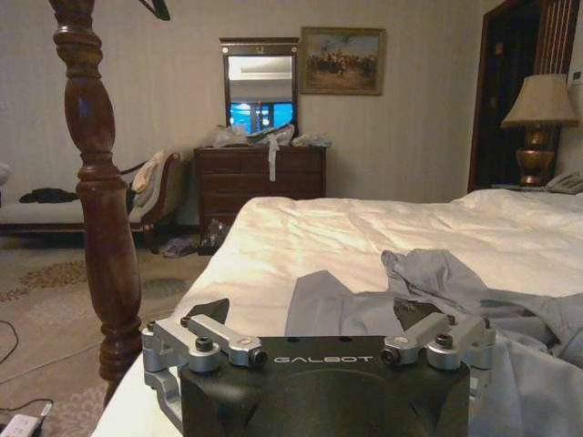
Between the clothes @ (437, 282) and the point at (479, 96), the one that comes first in depth is the clothes @ (437, 282).
Between the point at (55, 215) and the point at (556, 87), the one that comes first in depth is the point at (556, 87).
Between the point at (213, 289) and the point at (166, 278), the one that comes first in depth is the point at (213, 289).
Between the point at (107, 286) and the point at (374, 171), the one that comes first in depth is the point at (107, 286).
As the crow flies, the point at (556, 87) to the clothes @ (437, 282) is 2.3m.
